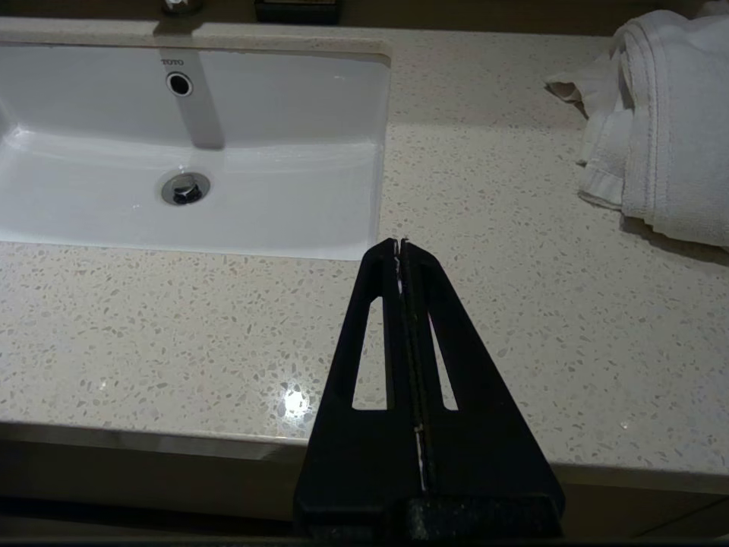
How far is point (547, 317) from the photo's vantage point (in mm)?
262

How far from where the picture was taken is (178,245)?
20.04 inches

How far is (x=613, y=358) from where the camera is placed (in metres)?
0.242

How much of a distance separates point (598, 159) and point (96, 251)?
0.317 meters

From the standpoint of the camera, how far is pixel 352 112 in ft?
1.800

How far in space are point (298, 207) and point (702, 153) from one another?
366mm

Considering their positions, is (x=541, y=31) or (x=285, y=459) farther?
(x=541, y=31)

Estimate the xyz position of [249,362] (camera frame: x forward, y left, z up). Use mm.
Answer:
(238, 56, -43)

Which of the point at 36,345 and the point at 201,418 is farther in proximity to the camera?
the point at 36,345

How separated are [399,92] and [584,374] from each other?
11.41 inches

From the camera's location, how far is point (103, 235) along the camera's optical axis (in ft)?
1.701

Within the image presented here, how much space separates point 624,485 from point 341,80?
0.453 m

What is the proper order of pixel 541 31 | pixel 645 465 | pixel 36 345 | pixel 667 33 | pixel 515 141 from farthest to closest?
pixel 541 31, pixel 515 141, pixel 667 33, pixel 36 345, pixel 645 465

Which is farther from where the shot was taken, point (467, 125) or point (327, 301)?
point (467, 125)

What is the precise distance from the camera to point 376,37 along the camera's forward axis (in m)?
0.496

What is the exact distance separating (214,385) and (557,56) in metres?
0.421

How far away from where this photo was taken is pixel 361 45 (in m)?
0.497

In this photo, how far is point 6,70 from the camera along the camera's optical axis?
55.5cm

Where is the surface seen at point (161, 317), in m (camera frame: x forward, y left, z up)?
(0.261, 0.109, -0.023)

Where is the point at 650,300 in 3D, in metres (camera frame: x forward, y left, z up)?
(0.264, -0.156, -0.015)

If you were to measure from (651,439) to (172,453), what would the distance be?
222 millimetres

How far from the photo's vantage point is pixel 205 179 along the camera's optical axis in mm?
578

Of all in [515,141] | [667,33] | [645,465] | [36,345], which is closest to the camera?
[645,465]
